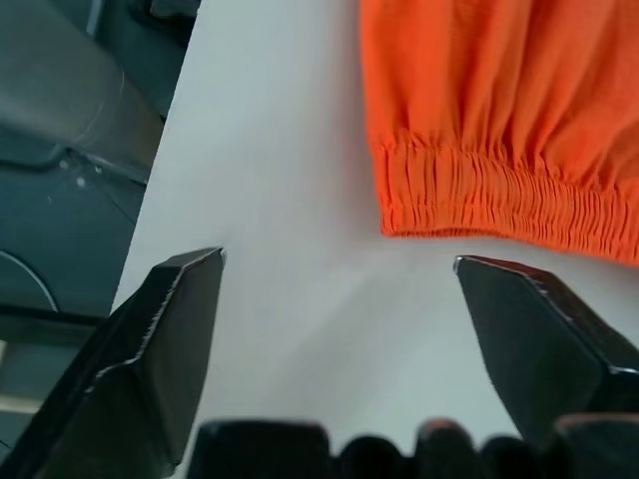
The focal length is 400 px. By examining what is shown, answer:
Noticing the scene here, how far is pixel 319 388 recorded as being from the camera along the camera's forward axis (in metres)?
0.137

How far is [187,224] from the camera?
121mm

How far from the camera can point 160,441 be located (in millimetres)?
63

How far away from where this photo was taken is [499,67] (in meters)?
0.133

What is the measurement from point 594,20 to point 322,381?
158 millimetres

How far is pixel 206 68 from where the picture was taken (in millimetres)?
122

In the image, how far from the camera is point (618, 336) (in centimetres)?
6.1

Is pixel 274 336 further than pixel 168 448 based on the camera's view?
Yes

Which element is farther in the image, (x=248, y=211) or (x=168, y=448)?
(x=248, y=211)

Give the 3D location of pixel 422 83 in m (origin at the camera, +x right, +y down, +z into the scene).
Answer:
(0.035, -0.050, 0.127)

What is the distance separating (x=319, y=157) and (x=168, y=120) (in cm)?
4.9

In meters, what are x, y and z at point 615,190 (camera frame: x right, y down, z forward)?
(0.116, -0.019, 0.150)

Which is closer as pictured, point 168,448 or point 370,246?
point 168,448

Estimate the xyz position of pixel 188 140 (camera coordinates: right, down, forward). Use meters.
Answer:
(-0.039, -0.030, 0.121)

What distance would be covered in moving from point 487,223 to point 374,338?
0.185 ft

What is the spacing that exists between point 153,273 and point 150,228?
5.0 centimetres

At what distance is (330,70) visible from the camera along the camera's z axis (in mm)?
131

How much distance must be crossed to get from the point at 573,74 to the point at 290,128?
0.103 metres

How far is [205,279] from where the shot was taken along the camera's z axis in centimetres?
8.5

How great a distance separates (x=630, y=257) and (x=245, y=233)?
147mm

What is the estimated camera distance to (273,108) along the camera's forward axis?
128mm
